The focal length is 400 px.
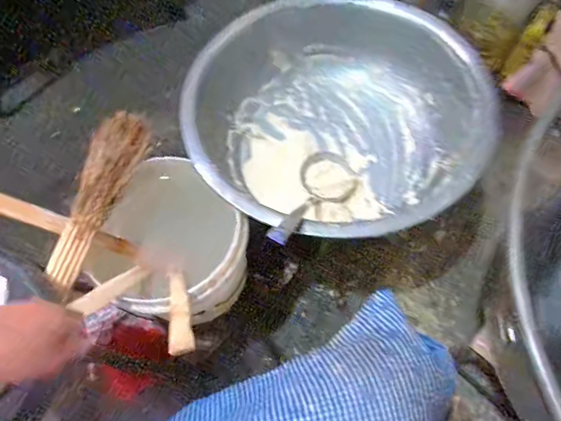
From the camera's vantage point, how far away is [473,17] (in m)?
1.122

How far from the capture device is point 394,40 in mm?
848

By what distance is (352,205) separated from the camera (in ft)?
2.588

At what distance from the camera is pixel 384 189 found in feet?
2.693

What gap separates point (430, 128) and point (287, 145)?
0.298 m

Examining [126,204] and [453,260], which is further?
[453,260]

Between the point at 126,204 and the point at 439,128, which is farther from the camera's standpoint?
the point at 439,128

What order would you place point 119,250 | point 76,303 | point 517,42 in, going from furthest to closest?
point 517,42, point 119,250, point 76,303

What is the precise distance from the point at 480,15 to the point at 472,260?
26.69 inches

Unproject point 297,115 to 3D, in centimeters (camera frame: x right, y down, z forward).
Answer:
(3.6, -20.5, 87.6)

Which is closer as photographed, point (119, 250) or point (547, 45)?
point (119, 250)

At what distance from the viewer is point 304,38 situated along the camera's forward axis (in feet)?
2.840

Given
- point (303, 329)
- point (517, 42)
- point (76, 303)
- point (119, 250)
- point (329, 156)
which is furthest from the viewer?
point (517, 42)

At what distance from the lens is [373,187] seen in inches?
32.54

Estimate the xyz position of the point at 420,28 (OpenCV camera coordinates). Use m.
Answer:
(0.285, -0.369, 0.823)

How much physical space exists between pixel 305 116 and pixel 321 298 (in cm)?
42.3

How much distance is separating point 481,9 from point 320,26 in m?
0.553

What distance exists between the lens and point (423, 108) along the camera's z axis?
2.761 ft

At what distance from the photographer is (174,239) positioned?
0.652 m

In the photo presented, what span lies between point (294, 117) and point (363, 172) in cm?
19.0

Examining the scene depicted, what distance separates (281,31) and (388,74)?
0.813 ft

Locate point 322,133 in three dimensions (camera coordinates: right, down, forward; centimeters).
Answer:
(9.1, -16.5, 87.0)

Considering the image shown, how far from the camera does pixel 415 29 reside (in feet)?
2.716
